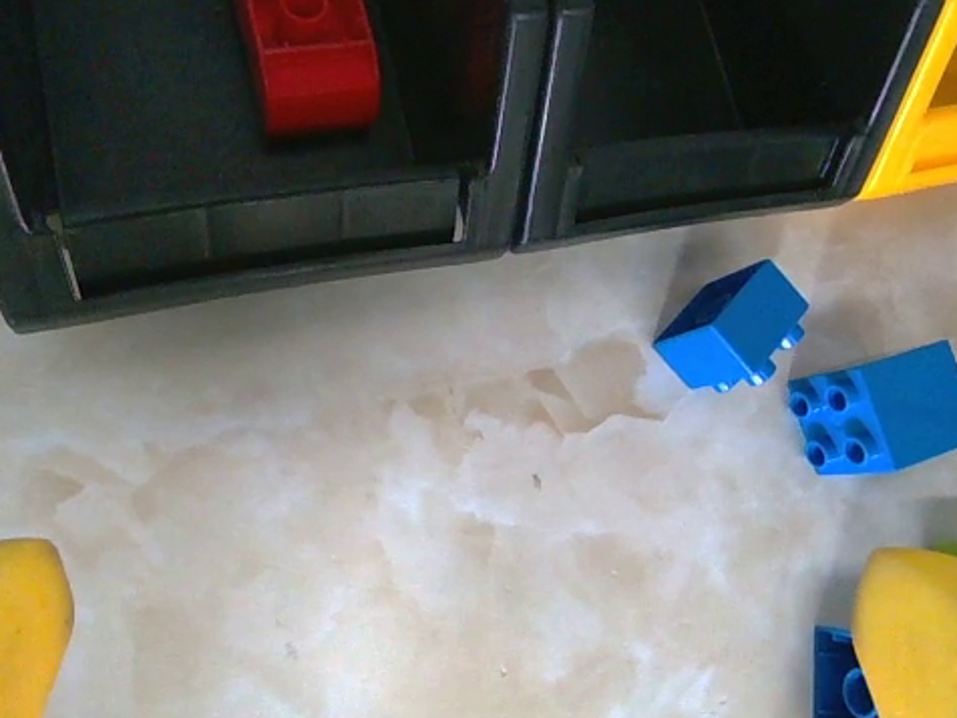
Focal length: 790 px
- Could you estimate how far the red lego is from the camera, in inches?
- 8.2 inches
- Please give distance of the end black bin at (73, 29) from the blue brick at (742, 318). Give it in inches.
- 7.9 inches
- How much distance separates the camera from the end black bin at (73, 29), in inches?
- 8.4 inches
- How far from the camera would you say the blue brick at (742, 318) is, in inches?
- 8.8 inches
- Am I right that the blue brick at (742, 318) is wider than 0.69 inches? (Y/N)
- Y
